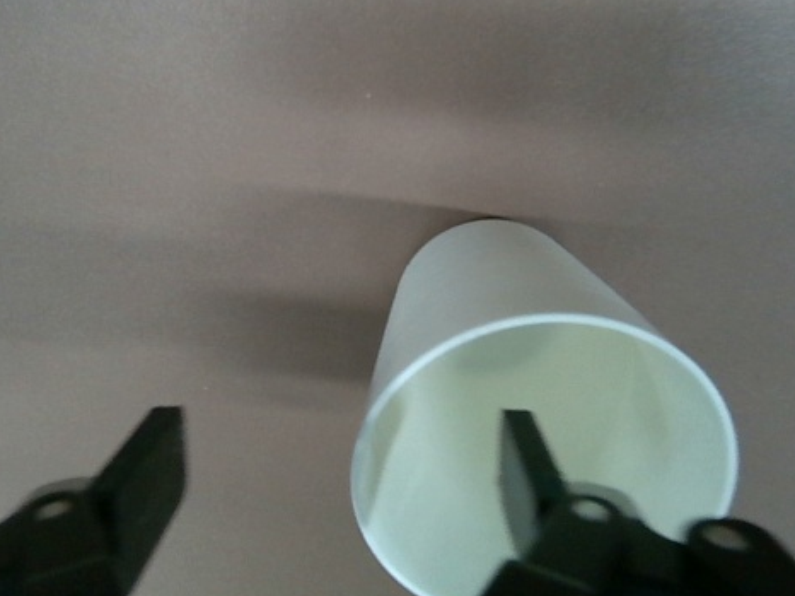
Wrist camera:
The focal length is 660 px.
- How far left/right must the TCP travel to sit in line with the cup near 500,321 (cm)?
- 3.2 centimetres right.
